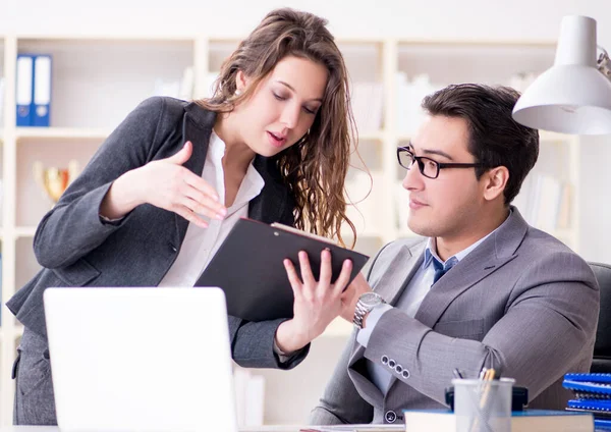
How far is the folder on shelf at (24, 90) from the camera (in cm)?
558.5
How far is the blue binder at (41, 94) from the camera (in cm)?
562.1
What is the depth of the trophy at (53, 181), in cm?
569.3
